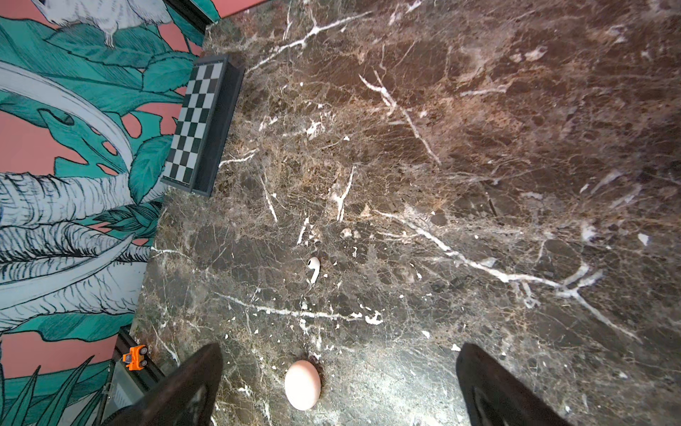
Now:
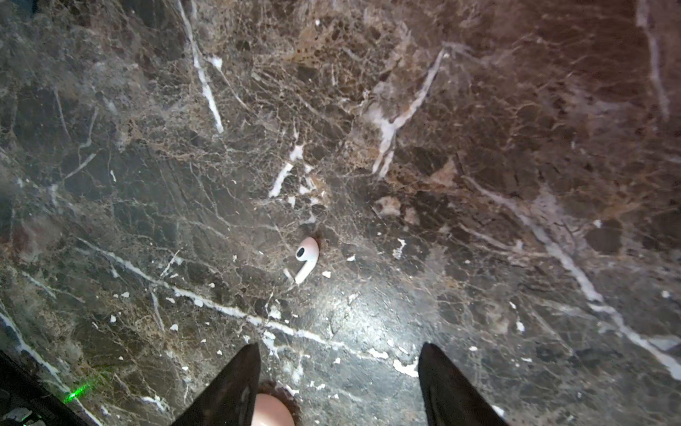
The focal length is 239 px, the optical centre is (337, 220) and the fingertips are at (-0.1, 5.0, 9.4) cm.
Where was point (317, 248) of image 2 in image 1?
[319, 262]
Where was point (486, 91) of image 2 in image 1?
[372, 175]
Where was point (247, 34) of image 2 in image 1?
[284, 181]
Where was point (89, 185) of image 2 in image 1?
[222, 262]
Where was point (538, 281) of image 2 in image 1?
[419, 248]
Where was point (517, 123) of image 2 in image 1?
[387, 182]
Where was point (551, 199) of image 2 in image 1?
[410, 208]
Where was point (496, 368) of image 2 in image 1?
[416, 305]
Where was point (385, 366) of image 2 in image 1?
[361, 322]
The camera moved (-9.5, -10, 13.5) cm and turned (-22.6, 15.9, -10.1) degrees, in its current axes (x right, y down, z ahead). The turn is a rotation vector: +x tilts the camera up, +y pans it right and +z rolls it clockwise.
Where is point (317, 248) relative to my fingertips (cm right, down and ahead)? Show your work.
Match in image 1: (319, 262)
Lens distortion: small
Without the rotation = (319, 262) rotated by (22.6, -15.9, 10.1) degrees = (249, 155)
Disparity in y = 155 - 248 = -93 px
Pixels from centre = 155 - 220 = -65 px
Depth = (focal length * move down - pixels from centre * move ahead) / disparity = (239 * (-10) - (-65) * 13.5) / (-93) = (-2390 - (-877.5)) / (-93) = -1512.5 / (-93) = 16.3 cm
Right of the camera = (x - centre x) * depth / focal length = (317 - 337) * 16.3 / 239 = -1.4 cm
Down from the camera = (y - centre y) * depth / focal length = (248 - 220) * 16.3 / 239 = 1.9 cm
From the fingertips = (right, down, depth) - fingertips = (-1.4, 1.9, 16.3) - (-0.1, 5.0, 9.4) = (-1.3, -3.1, 6.9) cm
Between the fingers? no
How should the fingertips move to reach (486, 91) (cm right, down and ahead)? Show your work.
Match in image 1: (372, 175)
Lens distortion: small
Without the rotation = (372, 175) rotated by (22.6, -15.9, 10.1) degrees = (323, 66)
Disparity in x = 323 - 486 = -163 px
Pixels from centre = 323 - 337 = -14 px
Depth = (focal length * move right - pixels from centre * move ahead) / disparity = (239 * (-9.5) - (-14) * 13.5) / (-163) = (-2270.5 - (-189)) / (-163) = -2081.5 / (-163) = 12.8 cm
Right of the camera: about 8.0 cm
Down from the camera: about -6.5 cm
From the fingertips = (right, down, depth) - fingertips = (8.0, -6.5, 12.8) - (-0.1, 5.0, 9.4) = (8.1, -11.5, 3.4) cm
Between the fingers? no
